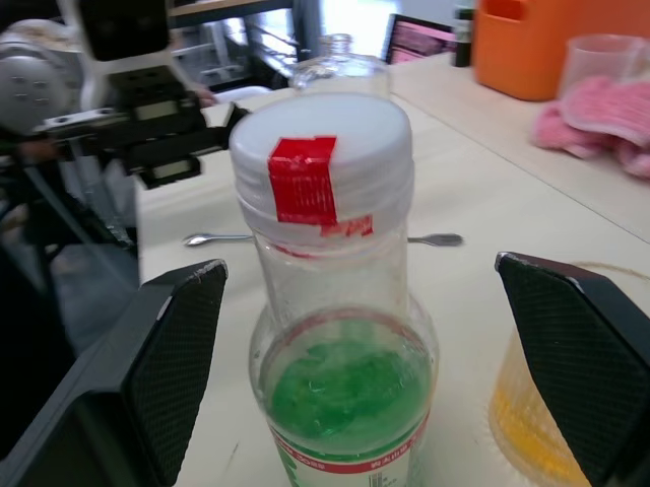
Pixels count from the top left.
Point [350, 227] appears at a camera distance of 74 mm.
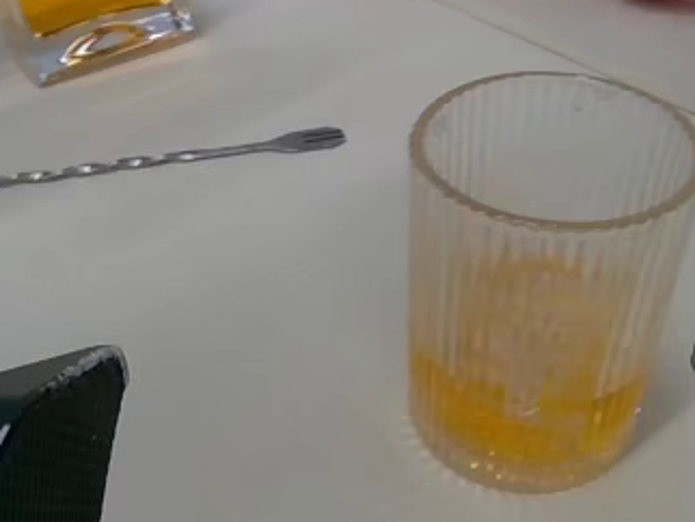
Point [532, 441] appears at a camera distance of 225 mm.
